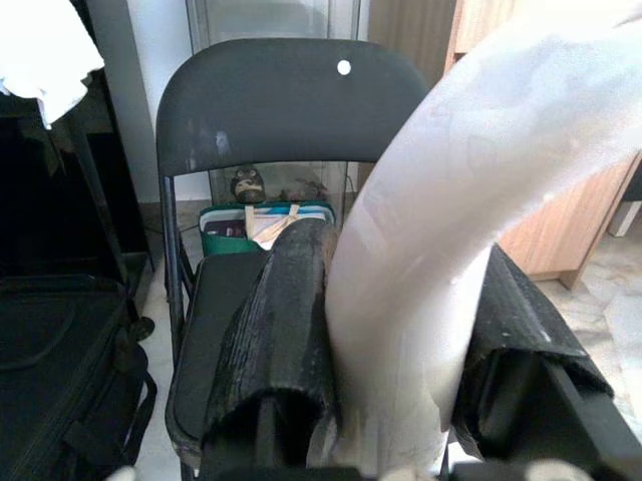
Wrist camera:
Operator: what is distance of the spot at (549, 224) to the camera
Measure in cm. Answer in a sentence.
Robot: The estimated depth of the spot at (549, 224) from the camera is 107.2 cm.
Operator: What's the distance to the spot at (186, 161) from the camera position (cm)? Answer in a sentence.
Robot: The spot at (186, 161) has a depth from the camera of 57.5 cm.
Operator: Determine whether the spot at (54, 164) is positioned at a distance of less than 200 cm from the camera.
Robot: Yes.
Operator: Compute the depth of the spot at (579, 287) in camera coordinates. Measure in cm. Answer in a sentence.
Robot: The camera's distance to the spot at (579, 287) comes out to 122.8 cm.
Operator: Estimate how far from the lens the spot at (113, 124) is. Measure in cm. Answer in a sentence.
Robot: From the viewpoint of this photo, the spot at (113, 124) is 92.8 cm away.
